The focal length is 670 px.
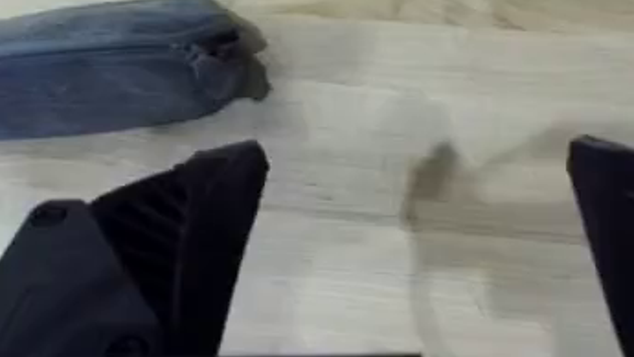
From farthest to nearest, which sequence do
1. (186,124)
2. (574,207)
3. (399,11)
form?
(186,124) → (399,11) → (574,207)

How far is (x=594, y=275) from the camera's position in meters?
0.415

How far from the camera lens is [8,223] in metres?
0.517

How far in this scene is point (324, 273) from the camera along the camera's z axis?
0.459m

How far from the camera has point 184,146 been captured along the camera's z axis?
484 millimetres

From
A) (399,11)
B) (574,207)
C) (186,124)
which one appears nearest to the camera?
(574,207)

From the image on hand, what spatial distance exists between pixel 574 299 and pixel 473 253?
7.0 cm

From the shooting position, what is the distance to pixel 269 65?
46.9cm

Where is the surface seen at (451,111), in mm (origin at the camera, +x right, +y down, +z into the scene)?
(89, -44, 437)

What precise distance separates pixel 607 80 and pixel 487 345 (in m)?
0.187

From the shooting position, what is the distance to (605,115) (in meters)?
0.412

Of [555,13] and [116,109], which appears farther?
[116,109]

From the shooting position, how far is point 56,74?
1.402 ft

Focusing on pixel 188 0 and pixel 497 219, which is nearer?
pixel 497 219

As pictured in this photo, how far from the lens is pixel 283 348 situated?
0.466 metres

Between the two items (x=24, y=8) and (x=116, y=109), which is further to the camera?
(x=24, y=8)

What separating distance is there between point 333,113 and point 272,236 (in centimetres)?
9.2

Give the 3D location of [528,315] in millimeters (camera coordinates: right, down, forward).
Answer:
(135, 88, 425)

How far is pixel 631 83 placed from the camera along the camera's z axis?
408 millimetres

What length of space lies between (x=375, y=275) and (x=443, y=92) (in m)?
0.129

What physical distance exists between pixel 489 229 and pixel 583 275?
0.065 meters

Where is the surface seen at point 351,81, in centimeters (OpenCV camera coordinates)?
(2.4, -6.6, 45.4)

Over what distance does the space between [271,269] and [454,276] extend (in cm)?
12.3
